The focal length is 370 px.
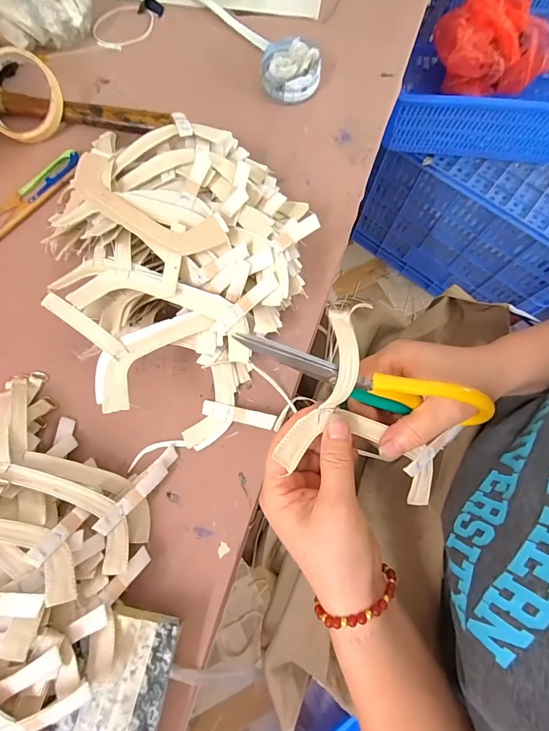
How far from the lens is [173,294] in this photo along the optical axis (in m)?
0.32

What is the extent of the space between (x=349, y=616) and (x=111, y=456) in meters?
0.24

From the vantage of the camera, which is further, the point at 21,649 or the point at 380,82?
the point at 380,82

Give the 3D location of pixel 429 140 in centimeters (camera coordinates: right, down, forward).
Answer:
(32.1, -46.7, 78.9)

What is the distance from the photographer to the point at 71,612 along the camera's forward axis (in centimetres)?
27.4

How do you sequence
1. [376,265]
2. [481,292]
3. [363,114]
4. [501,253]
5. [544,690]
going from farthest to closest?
[376,265]
[481,292]
[501,253]
[363,114]
[544,690]

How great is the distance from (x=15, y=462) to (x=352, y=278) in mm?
1066

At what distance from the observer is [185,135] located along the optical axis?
358 mm

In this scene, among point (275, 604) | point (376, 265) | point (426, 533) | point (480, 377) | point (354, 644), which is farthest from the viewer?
point (376, 265)

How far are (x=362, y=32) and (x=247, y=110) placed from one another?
0.20m

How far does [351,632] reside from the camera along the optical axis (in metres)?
0.23

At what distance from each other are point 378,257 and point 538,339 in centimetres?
97.1

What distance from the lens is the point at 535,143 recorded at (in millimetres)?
779

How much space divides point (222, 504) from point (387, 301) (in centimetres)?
97.2

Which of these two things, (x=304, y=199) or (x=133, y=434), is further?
(x=304, y=199)

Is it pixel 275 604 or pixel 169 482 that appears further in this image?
pixel 275 604

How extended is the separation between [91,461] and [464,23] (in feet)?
3.41

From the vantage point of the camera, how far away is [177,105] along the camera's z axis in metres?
0.46

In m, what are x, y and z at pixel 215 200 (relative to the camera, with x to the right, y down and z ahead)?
(-0.058, -0.159, 0.357)

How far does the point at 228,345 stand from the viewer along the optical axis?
0.35 m

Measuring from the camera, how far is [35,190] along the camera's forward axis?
16.20 inches

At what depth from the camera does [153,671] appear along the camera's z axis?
280mm

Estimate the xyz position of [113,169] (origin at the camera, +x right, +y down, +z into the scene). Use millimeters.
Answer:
(-152, -184, 343)
